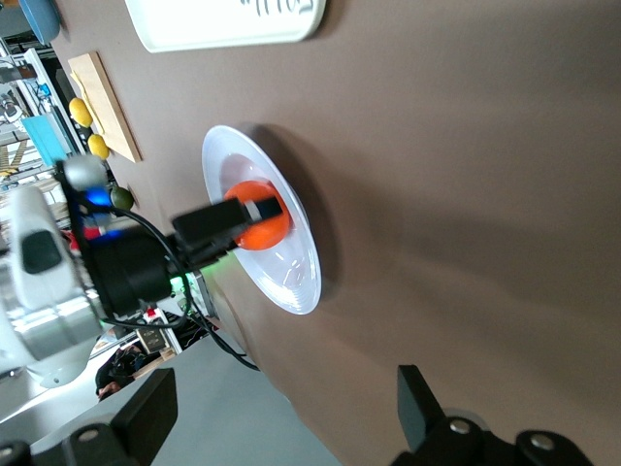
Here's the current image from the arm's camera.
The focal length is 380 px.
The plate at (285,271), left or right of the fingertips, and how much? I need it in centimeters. left: 1.8 cm
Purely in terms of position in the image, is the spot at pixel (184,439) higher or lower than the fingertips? lower
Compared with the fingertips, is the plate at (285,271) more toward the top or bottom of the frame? top
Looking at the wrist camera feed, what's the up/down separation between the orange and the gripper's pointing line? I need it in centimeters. up: 3.5 cm
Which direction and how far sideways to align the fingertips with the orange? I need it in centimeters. left: 3.5 cm
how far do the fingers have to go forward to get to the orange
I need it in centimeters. 21.2 cm
